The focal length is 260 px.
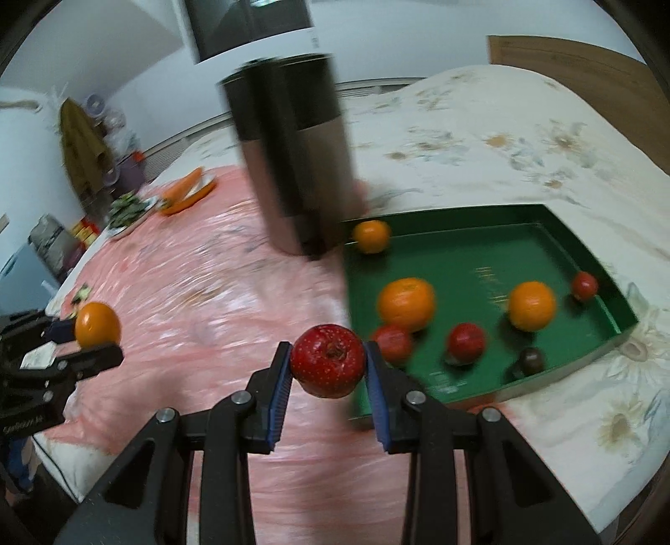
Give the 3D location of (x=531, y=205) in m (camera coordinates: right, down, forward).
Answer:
(0.281, -0.104, 0.262)

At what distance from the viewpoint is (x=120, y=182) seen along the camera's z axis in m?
1.550

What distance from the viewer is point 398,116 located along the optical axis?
72.0cm

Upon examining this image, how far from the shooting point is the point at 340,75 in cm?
145.2

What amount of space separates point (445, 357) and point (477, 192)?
0.286 m

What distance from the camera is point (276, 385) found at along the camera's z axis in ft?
0.284

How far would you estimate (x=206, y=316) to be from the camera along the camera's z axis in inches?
10.07

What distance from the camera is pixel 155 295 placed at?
301mm

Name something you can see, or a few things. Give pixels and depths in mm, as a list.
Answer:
- red apple [328, 360]: 97 mm
- green tray [475, 255]: 253 mm

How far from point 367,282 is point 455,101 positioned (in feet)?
2.519

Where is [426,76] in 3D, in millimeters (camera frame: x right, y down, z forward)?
(754, -1571, 1408)

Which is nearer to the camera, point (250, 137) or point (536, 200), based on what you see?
point (250, 137)

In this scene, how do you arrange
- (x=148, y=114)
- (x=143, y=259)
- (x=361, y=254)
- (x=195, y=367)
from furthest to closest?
(x=148, y=114) > (x=143, y=259) > (x=361, y=254) > (x=195, y=367)

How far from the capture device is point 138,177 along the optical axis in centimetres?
172.2

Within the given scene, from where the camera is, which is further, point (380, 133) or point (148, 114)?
point (148, 114)

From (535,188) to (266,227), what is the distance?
1.486 feet

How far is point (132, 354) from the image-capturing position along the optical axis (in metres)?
0.226

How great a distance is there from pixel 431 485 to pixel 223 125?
2.281m
